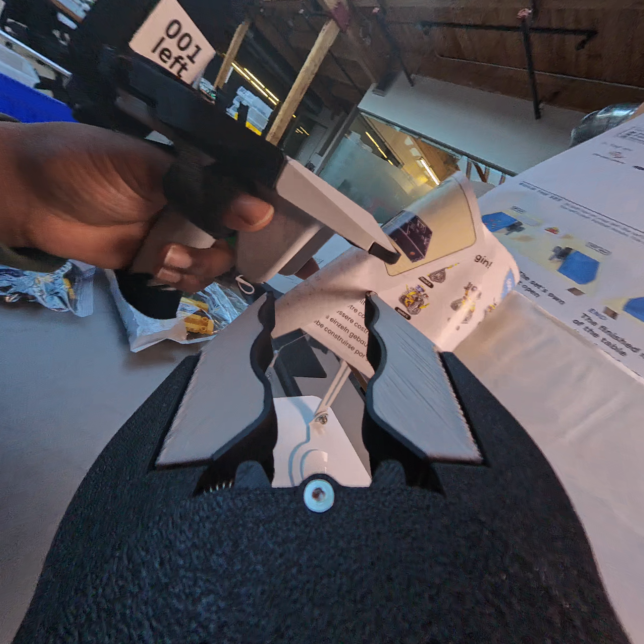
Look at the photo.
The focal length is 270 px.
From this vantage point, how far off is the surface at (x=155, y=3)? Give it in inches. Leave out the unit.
4.8
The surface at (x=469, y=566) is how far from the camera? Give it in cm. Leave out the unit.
4.3
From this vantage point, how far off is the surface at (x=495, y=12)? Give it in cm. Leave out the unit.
303.5
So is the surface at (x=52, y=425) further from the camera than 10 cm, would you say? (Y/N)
Y
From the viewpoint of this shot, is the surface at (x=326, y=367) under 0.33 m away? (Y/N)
N
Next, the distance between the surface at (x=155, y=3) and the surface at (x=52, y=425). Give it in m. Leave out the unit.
0.273
